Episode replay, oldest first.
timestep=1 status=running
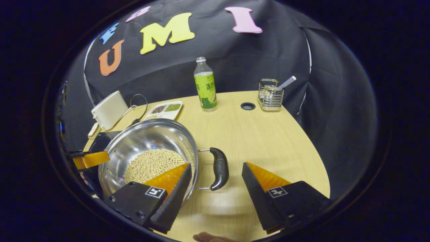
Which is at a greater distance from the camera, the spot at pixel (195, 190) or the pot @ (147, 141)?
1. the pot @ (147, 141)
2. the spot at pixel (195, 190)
1
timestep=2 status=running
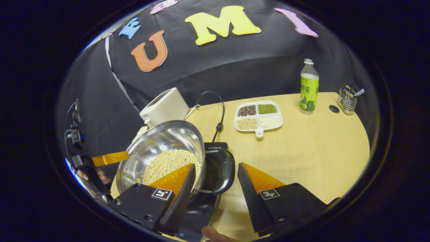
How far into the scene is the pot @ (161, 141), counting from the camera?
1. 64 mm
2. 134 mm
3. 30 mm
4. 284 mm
4
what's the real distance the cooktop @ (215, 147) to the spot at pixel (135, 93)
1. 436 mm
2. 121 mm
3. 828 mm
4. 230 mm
3
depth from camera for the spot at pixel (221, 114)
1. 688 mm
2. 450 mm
2
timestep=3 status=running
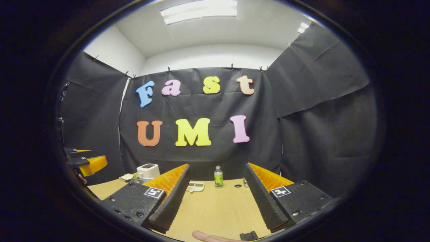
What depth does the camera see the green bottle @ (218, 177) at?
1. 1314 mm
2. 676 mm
2
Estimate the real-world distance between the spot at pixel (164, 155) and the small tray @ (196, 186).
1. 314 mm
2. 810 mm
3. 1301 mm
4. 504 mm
4
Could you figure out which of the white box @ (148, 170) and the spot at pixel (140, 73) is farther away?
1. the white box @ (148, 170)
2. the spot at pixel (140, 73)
2
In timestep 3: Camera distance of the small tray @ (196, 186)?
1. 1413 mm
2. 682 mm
2
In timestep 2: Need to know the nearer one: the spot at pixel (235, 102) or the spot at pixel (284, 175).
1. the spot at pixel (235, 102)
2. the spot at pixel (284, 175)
2
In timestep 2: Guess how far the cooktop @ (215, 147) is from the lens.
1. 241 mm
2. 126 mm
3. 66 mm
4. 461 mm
1
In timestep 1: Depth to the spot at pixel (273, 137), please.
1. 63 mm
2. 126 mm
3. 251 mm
3
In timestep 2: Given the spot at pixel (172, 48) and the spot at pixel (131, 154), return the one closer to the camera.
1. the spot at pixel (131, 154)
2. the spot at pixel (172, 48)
1
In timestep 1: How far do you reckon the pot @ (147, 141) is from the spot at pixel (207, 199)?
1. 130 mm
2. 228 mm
2
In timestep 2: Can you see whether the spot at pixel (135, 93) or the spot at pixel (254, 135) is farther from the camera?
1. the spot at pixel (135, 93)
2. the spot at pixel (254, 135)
1
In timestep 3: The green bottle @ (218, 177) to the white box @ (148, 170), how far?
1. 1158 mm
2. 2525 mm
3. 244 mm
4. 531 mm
4
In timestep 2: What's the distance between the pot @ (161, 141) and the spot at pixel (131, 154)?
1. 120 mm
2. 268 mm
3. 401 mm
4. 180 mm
1
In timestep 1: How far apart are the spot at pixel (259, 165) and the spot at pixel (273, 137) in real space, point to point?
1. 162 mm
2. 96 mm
2
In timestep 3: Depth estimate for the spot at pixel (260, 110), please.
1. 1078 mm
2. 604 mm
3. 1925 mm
1
